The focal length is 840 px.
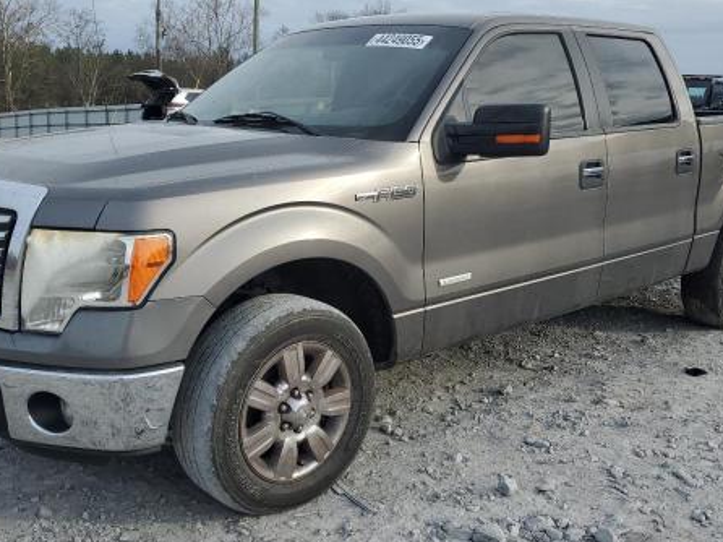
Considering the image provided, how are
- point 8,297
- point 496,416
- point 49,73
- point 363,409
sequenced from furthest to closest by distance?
point 49,73 → point 496,416 → point 363,409 → point 8,297

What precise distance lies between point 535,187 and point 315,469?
1.65 meters

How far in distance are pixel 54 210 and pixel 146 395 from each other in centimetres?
66

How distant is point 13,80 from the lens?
48636 mm

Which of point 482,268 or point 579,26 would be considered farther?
point 579,26

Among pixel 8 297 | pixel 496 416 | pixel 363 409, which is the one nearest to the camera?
pixel 8 297

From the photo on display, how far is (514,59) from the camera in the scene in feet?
13.0

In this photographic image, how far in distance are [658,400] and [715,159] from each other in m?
1.66

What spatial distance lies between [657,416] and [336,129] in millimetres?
2059

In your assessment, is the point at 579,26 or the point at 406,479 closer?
the point at 406,479

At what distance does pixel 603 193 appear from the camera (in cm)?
426

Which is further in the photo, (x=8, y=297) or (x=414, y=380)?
(x=414, y=380)

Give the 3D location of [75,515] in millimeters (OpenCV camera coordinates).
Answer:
(-1048, 893, 3077)

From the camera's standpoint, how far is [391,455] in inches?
141

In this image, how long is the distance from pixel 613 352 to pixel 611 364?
22 cm

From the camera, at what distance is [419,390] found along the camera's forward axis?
431 cm

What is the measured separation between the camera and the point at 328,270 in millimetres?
3330

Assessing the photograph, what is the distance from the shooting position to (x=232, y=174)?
2.95m

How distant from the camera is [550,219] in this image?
3.98m

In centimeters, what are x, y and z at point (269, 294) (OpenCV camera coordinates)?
(-34, 9, 309)

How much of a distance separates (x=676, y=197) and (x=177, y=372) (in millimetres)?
3220

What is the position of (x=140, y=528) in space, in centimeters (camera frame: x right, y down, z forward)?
(-79, 92, 300)

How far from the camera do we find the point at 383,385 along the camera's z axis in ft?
14.2
